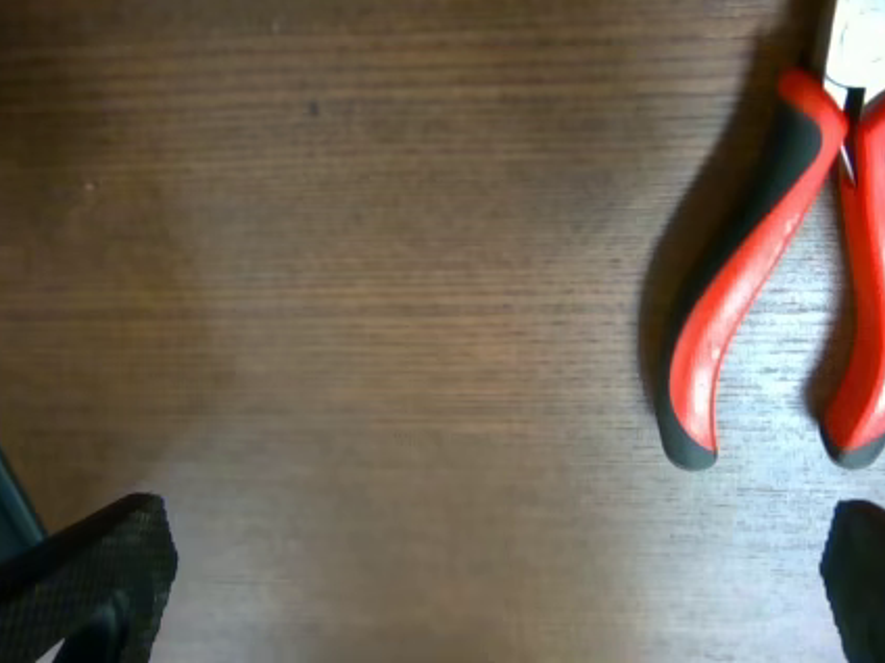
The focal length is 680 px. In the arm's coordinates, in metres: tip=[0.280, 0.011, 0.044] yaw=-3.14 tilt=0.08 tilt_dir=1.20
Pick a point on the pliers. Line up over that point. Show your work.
Pliers: at (848, 107)
Spot straight below the gripper: (505, 326)
Error right in the picture: about 0.055 m
Error up in the picture: about 0.049 m
Picture right, in the arm's axes = (cos(yaw), sin(yaw)) = (cos(-3.14), sin(-3.14)) = (-1.000, -0.002)
Picture up, in the arm's axes = (-sin(yaw), cos(yaw)) = (0.002, -1.000)
Move = error right * picture right + error up * picture up = 0.055 * (-1.000, -0.002) + 0.049 * (0.002, -1.000) = (-0.055, -0.049) m
Target = tip + move = (0.280, 0.011) + (-0.055, -0.049) = (0.225, -0.038) m
Length of the move = sqrt((-0.055)^2 + (-0.049)^2) = 0.074 m
Lined up before moving (within 0.02 m)? 0.074 >= 0.02, so no
